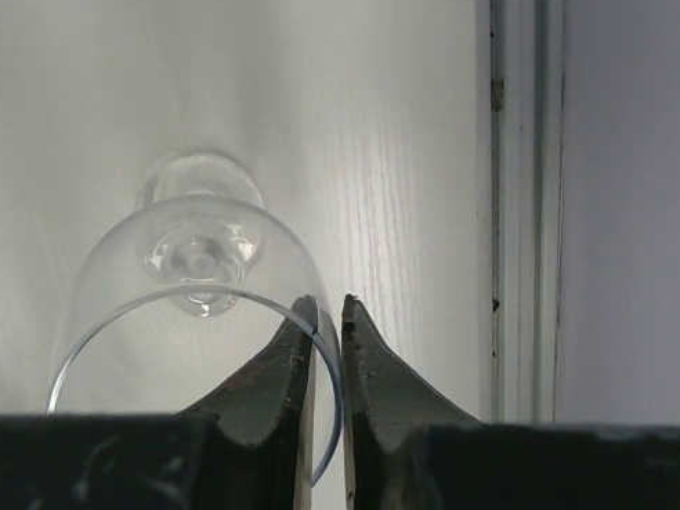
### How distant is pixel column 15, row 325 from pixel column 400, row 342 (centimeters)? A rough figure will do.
Around 22 cm.

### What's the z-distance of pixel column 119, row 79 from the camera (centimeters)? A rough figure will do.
Around 28 cm.

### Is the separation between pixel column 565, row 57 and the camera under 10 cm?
No.

